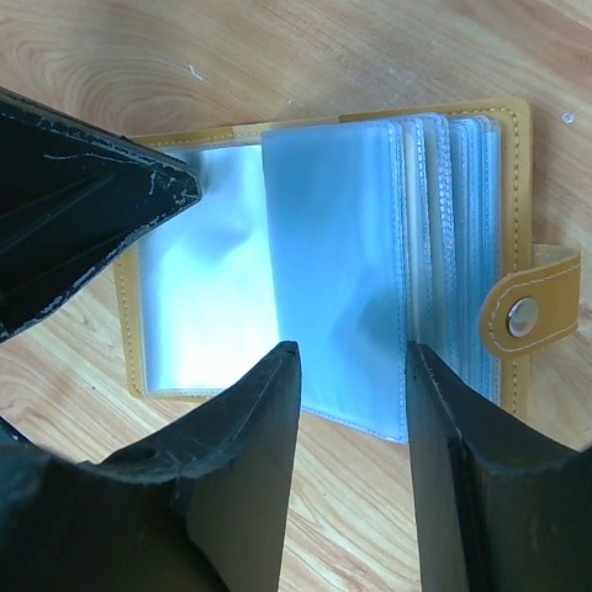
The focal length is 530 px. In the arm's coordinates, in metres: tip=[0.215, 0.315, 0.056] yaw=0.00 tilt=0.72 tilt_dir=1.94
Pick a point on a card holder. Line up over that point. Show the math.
Card holder: pixel (197, 283)
Going straight down, the gripper lands at: (346, 341)
Gap right in the image ≈ -0.069 m
Gap up in the image ≈ 0.011 m
Image right, in the arm's axes = (cos(yaw), sin(yaw)) = (cos(0.00), sin(0.00)) = (1.000, 0.000)
Image up, in the arm's axes = (-sin(yaw), cos(yaw)) = (0.000, 1.000)
Move = gap right × image right + gap up × image up = -0.069 × (1.000, 0.000) + 0.011 × (0.000, 1.000) = (-0.069, 0.011) m
New position = tip + move = (0.215, 0.315) + (-0.069, 0.011) = (0.146, 0.326) m
Distance to move = √((-0.069)² + 0.011²) = 0.070 m
Already lined up (within 0.02 m)? 0.070 ≥ 0.02, so no
